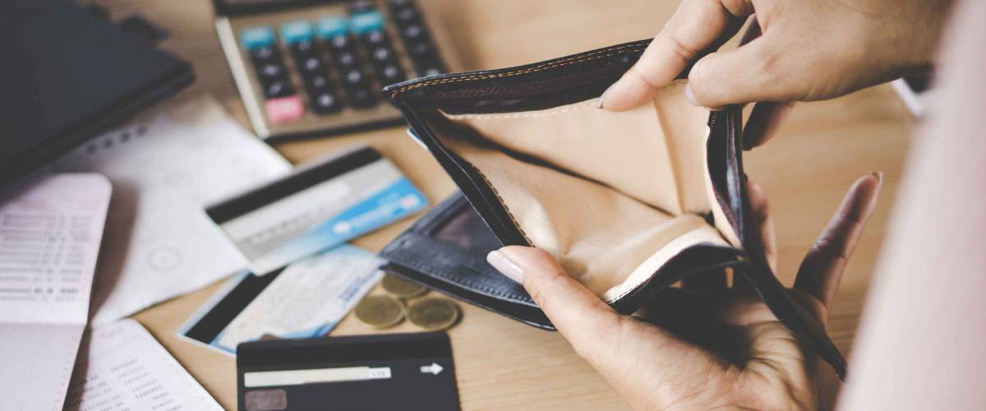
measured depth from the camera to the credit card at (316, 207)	42.2 centimeters
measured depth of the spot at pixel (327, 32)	48.9 centimeters
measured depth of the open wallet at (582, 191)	36.3 centimeters
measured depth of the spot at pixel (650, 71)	34.6 centimeters
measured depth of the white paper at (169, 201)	42.6 centimeters
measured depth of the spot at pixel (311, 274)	39.7 centimeters
